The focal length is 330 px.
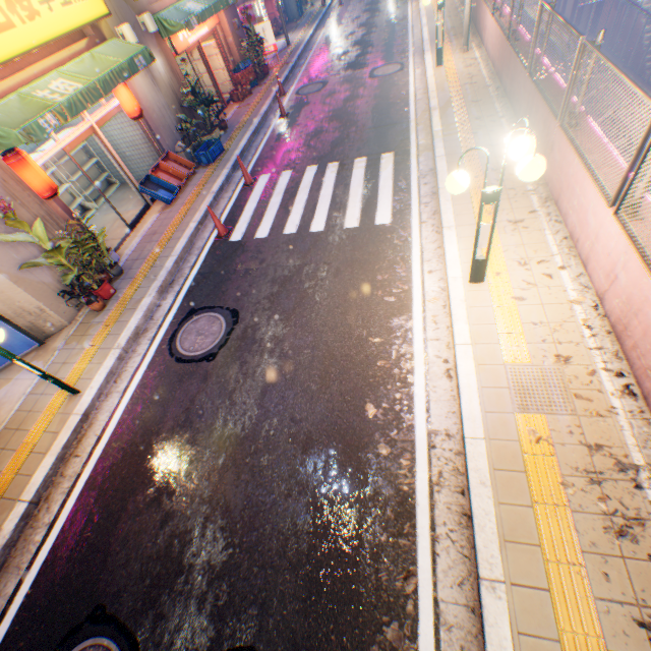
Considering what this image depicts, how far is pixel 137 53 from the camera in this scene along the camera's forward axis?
8.55 meters

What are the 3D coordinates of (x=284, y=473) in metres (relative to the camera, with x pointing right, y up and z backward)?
(-0.57, -2.03, -4.47)

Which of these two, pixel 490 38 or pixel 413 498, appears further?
pixel 490 38

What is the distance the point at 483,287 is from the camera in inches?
209

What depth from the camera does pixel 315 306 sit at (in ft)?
20.4

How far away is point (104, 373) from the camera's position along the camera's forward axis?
620 centimetres

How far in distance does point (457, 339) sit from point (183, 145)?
11095 millimetres

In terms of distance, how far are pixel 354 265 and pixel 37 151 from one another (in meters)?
10.7

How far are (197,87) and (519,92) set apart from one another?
1028cm

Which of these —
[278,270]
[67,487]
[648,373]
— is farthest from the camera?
[278,270]

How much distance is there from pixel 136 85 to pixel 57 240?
231 inches

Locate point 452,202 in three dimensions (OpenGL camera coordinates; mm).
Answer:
(2641, 2557, -6789)

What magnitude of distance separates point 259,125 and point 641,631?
15225mm

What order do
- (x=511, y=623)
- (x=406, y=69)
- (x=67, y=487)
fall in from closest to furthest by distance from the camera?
(x=511, y=623)
(x=67, y=487)
(x=406, y=69)

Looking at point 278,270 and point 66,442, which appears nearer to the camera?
point 66,442

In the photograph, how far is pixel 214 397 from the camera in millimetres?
5520

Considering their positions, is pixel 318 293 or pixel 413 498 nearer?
pixel 413 498

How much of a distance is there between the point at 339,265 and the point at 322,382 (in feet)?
8.83

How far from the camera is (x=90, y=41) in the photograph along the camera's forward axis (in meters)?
8.35

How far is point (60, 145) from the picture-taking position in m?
7.61

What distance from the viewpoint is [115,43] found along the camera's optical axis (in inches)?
342

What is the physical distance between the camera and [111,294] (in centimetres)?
765

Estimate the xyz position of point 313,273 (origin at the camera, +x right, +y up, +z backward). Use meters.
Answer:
(-0.25, 1.10, -6.82)
